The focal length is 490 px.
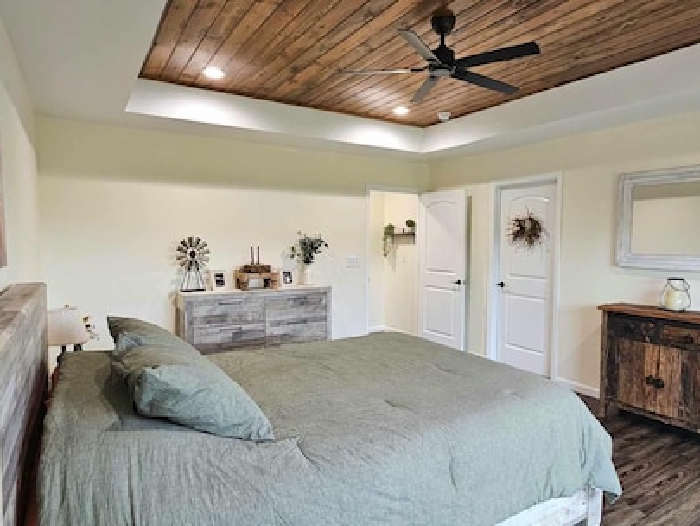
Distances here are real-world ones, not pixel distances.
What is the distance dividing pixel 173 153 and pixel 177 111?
641mm

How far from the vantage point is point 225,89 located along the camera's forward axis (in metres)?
4.19

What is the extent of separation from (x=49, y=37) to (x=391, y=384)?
2415 millimetres

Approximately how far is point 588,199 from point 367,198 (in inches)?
95.1

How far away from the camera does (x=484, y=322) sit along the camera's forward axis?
539cm

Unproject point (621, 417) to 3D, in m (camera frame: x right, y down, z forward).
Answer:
(2.15, 1.22, 3.77)

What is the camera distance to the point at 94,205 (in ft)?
14.3

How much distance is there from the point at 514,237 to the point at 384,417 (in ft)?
12.0

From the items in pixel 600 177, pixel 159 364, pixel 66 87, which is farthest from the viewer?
pixel 600 177

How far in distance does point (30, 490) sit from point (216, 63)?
2.89 m

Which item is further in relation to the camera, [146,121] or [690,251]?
[146,121]

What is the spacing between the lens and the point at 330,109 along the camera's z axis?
4754mm

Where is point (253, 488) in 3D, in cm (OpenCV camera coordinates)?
(-28, 66, 146)

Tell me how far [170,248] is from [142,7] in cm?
274

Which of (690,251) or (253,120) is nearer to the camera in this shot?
(690,251)

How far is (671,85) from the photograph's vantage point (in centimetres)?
314

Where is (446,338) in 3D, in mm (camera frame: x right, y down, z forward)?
(1168, 899, 5805)

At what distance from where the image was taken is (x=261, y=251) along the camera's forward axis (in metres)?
5.13

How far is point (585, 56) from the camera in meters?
3.25

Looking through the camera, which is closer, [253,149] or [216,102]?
[216,102]

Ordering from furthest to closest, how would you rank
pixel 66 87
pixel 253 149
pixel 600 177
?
pixel 253 149 → pixel 600 177 → pixel 66 87

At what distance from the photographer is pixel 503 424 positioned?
1951 millimetres

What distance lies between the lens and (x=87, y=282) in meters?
4.37
